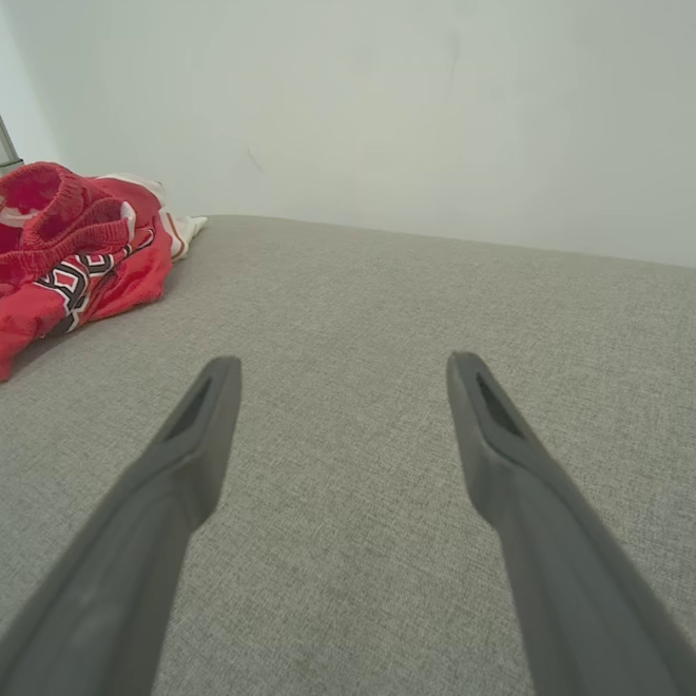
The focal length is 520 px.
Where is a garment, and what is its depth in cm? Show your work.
Location: (59, 249)
Edges: (0, 179), (78, 326)
Span in pixels = sqrt((78 - 0)^2 + (326 - 179)^2) = 166 px
Actual span ≈ 11.5 cm
Depth = focal length * actual span / span in pixels = 520 * 11.5 / 166 = 36.0 cm
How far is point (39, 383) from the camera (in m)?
0.321
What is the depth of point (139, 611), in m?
0.064
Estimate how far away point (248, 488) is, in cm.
22.1
